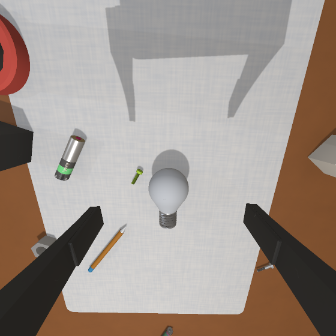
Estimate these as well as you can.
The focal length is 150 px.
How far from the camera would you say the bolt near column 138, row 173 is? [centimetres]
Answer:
Maybe 22.3 centimetres.
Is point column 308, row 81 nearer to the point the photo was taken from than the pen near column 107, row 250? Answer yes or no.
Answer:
yes
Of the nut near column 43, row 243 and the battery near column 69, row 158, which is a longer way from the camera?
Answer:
It's the nut.
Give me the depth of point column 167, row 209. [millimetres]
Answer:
Depth: 196 millimetres.
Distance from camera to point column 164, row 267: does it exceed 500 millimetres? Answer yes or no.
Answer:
no
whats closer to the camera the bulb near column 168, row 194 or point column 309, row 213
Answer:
The bulb near column 168, row 194 is closer to the camera.
